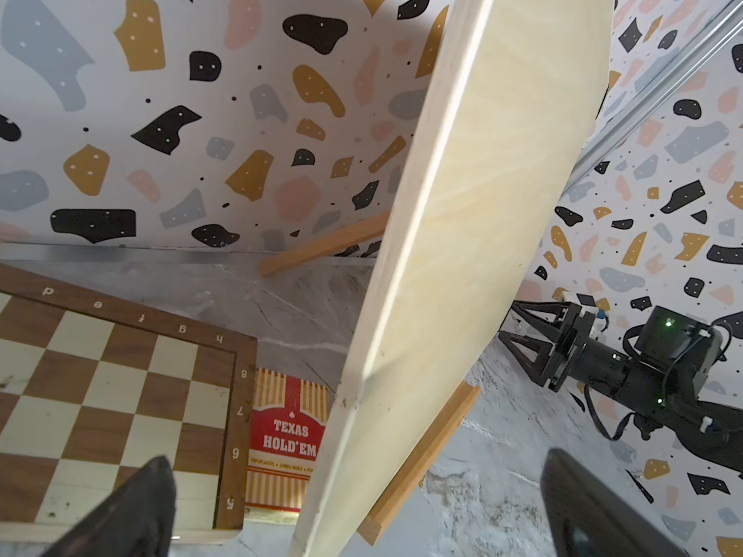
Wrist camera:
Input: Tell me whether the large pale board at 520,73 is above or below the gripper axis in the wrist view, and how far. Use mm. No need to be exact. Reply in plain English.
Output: 85mm up.
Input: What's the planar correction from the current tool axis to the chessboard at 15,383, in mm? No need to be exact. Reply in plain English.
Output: The gripper should go 171mm to the left and 46mm down.
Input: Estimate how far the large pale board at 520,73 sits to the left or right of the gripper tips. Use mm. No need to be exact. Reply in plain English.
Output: 42mm to the right, roughly.
